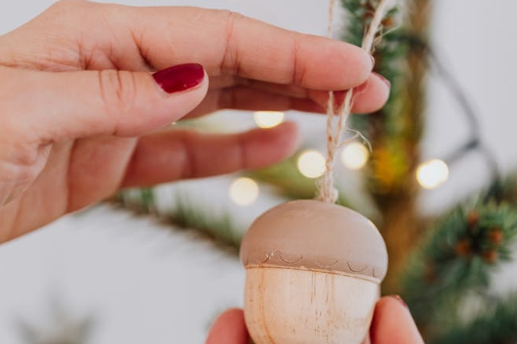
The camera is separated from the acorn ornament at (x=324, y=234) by 0.255 m.
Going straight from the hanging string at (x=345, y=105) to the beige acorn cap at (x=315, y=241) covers 0.046 m.
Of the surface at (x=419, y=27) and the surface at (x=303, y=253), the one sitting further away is the surface at (x=419, y=27).
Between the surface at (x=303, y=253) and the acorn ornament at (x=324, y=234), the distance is 0.008 m.
